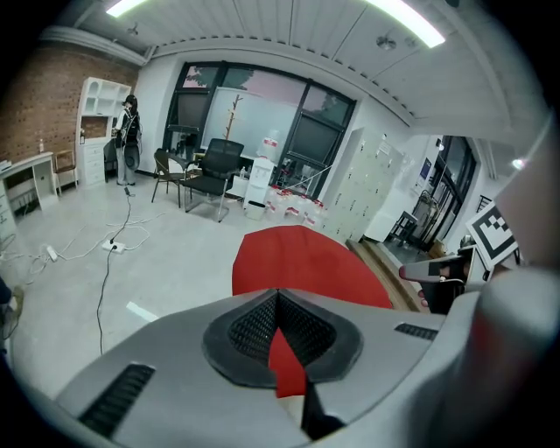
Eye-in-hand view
i need the depth for the spot at [172, 244]
Measure in cm. Number only.
Answer: 99
Could you estimate how far the spot at [337, 131] is from the camera? Measure in cm. Number only.
Answer: 196
I'm wondering how far the spot at [337, 131] is from the spot at [172, 244]. Measure in cm. Number only.
Answer: 294
Distance of the spot at [202, 165] from camera < 240 cm?
Answer: yep
Estimate the camera's range to the spot at [375, 158]. Measure in cm. Number only.
Answer: 151
How far off is the spot at [202, 165] from the spot at [375, 158]? Measure in cm. Number only.
Answer: 239
Range to the spot at [196, 137]? Measure in cm. Number only.
Answer: 204
Please compare the spot at [259, 221] and the spot at [221, 232] and say which is nearer to the camera.
Answer: spot at [221, 232]
